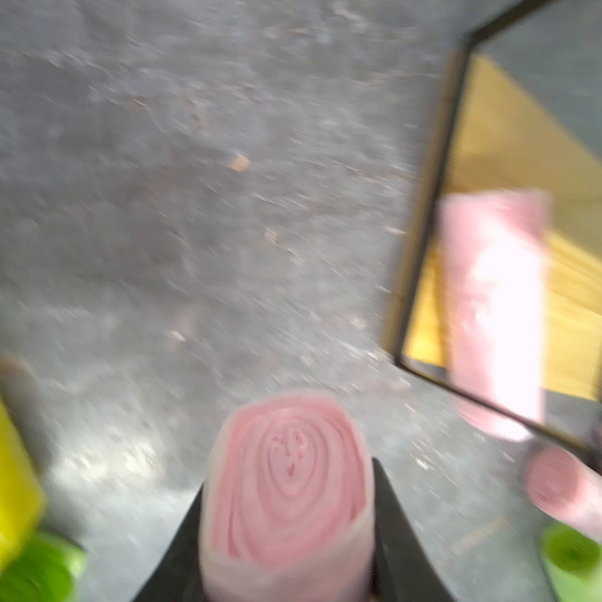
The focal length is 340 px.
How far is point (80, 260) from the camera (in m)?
0.152
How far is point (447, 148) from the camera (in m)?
0.224
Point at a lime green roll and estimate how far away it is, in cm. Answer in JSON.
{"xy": [579, 568], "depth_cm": 31.7}
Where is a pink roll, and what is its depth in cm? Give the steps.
Pixel: (288, 490)
Opposite edges: (203, 496), (373, 496)
Span in the image = 373 - 203 = 170 px
Real span: about 3.5 cm
Distance from the camera = focal length * real span / span in the image = 340 * 3.5 / 170 = 7.0 cm
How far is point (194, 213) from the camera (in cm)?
17.1
